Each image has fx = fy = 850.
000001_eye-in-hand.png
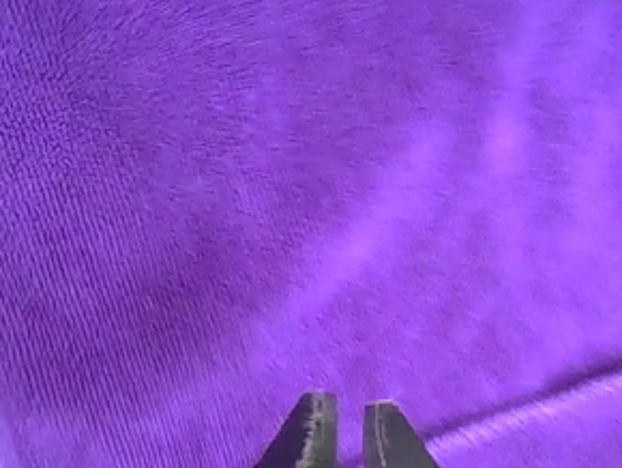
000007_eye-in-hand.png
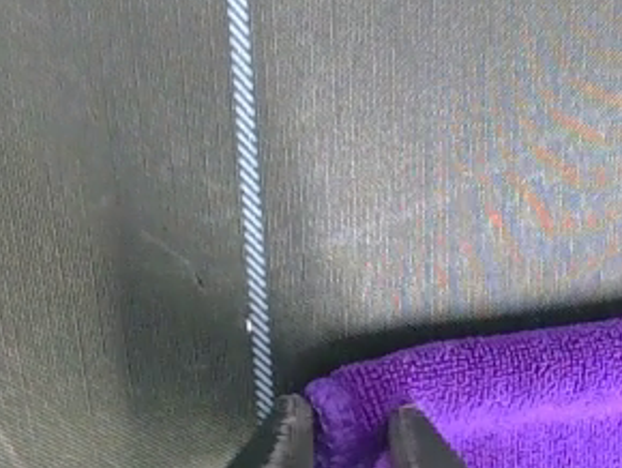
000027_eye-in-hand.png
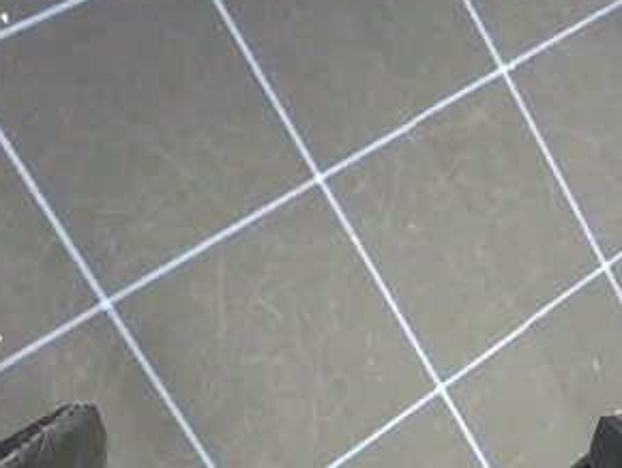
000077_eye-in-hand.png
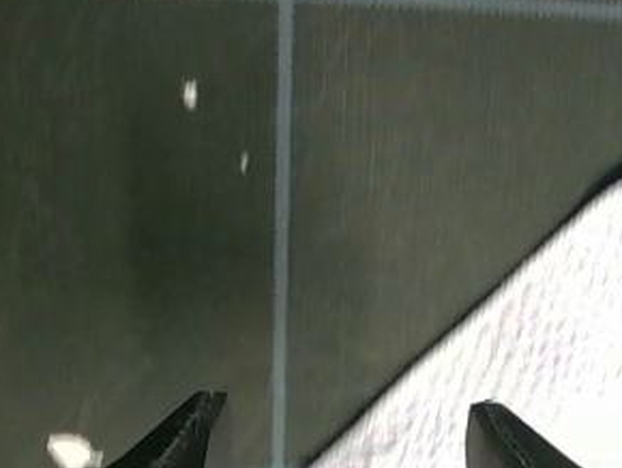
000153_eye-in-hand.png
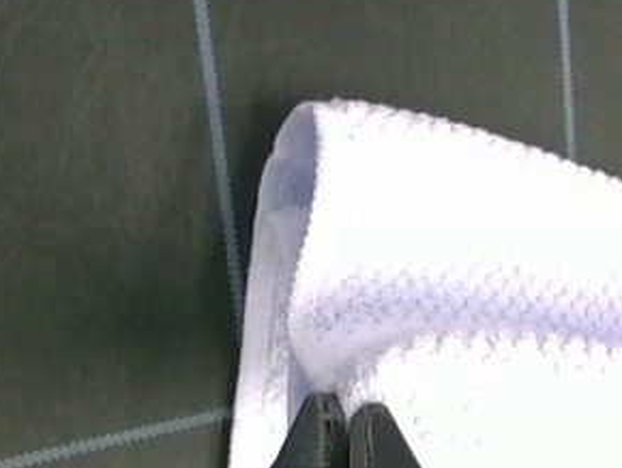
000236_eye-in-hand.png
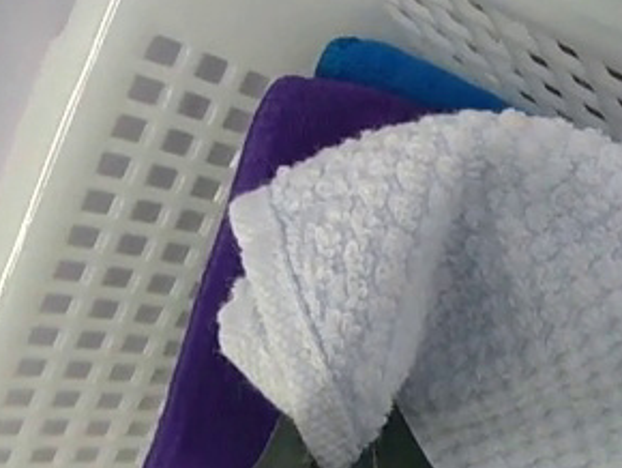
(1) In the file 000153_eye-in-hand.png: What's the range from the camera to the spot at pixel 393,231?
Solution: About 19.4 cm.
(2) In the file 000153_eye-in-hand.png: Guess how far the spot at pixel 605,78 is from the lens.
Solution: About 24.7 cm.
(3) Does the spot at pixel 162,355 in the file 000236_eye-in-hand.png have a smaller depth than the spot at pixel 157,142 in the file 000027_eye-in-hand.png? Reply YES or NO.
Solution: YES.
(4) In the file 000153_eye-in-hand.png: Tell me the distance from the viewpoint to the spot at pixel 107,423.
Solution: About 19.8 cm.
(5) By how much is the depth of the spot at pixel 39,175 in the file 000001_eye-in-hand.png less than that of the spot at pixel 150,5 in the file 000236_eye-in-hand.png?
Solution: 2.6 cm.
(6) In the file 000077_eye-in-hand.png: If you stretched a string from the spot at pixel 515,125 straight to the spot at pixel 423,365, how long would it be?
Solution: About 6.1 cm.
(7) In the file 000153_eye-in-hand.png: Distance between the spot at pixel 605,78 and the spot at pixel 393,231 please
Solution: About 9.7 cm.
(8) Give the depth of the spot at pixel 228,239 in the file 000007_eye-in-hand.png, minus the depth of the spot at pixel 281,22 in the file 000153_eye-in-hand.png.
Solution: -6.9 cm.
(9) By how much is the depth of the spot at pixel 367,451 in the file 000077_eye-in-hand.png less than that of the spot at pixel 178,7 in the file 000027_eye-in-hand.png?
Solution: 16.0 cm.
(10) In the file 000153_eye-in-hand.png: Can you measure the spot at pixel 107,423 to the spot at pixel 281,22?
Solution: About 10.5 cm.
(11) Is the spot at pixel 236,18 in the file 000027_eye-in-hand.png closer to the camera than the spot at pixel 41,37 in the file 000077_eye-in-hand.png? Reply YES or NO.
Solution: NO.
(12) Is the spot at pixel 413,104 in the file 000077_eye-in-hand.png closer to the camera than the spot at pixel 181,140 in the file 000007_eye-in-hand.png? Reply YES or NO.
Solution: NO.
